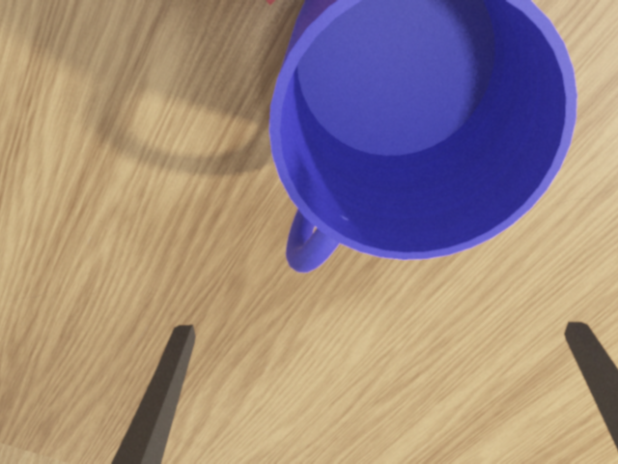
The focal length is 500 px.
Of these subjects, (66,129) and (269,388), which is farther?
(269,388)

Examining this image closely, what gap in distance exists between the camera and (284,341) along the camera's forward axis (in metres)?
0.304

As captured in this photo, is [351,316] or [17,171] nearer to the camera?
[17,171]

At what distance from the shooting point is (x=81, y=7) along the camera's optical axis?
205 mm

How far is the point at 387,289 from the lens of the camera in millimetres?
278

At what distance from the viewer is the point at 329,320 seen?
29.3 cm

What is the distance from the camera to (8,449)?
4.775 feet

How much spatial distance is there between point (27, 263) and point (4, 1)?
0.133 m

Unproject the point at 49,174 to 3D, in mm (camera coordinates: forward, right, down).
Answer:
(248, -122, -27)

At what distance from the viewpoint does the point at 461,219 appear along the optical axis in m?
0.173

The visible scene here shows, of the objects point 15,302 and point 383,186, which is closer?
point 383,186

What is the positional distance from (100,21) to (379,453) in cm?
32.2

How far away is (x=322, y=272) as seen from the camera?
0.897 feet

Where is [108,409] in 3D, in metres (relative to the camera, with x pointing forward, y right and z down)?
(0.346, -0.133, 0.118)

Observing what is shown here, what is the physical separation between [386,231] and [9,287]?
22.4 cm

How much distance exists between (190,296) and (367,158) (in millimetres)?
132

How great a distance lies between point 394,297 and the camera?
28.1 centimetres
